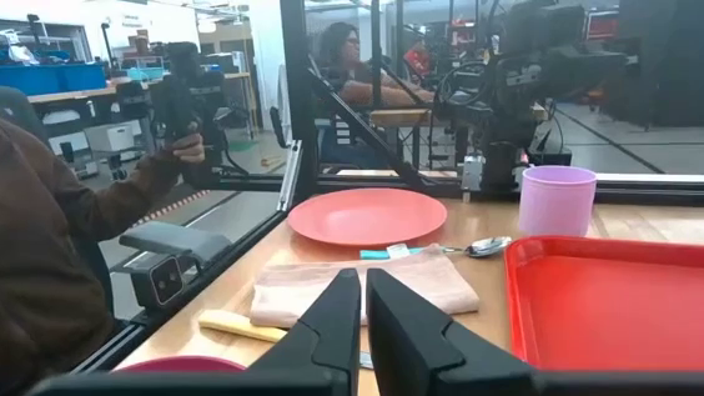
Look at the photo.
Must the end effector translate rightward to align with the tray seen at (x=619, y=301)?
yes
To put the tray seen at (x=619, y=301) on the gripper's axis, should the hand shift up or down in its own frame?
Go down.
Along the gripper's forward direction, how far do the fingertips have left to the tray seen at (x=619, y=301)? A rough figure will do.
25 centimetres from the fingertips.
